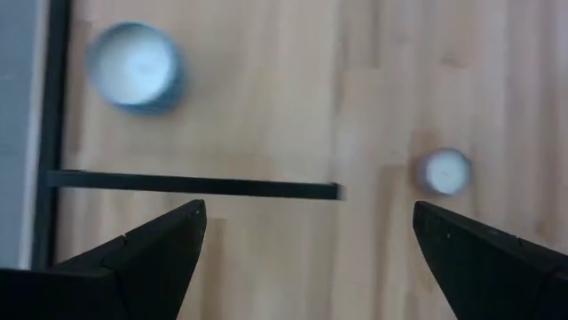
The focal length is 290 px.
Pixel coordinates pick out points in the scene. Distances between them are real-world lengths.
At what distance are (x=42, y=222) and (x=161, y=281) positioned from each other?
1.283ft

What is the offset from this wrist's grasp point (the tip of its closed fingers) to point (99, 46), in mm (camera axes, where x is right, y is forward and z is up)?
(-140, 89, 100)

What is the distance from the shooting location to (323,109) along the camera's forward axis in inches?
14.87

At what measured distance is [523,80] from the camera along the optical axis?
390 millimetres

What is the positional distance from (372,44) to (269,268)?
32.4 cm

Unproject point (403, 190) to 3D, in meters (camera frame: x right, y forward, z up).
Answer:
(0.154, 0.378, -0.036)

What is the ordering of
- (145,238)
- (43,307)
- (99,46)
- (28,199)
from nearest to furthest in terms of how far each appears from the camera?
(43,307), (145,238), (99,46), (28,199)

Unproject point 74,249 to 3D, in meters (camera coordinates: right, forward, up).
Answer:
(-0.268, 0.359, -0.109)

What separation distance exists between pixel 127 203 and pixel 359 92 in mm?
334

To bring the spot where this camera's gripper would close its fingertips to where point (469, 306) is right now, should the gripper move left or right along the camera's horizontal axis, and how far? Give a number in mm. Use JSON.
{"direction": "right", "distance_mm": 42}

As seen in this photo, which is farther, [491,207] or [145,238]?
[491,207]

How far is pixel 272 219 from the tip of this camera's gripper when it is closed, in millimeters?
267

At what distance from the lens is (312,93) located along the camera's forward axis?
378 mm

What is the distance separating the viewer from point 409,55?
38.5 cm

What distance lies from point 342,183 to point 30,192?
15.49 inches

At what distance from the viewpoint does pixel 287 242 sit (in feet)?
1.21

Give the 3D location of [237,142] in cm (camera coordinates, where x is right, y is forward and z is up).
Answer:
(-6.3, 37.2, 2.6)

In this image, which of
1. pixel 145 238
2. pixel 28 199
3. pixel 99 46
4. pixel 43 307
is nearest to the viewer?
pixel 43 307

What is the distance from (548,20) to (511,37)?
0.190 ft

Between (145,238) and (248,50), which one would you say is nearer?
(145,238)

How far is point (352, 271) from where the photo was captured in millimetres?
372

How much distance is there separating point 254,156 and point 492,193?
1.058 feet

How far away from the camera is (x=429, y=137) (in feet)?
1.25

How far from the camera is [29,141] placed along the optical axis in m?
0.36

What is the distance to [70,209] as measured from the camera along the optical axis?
36.1cm

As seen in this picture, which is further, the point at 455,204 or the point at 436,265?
the point at 455,204

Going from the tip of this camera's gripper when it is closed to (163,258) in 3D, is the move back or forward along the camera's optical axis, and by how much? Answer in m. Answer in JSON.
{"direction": "back", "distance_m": 0.033}
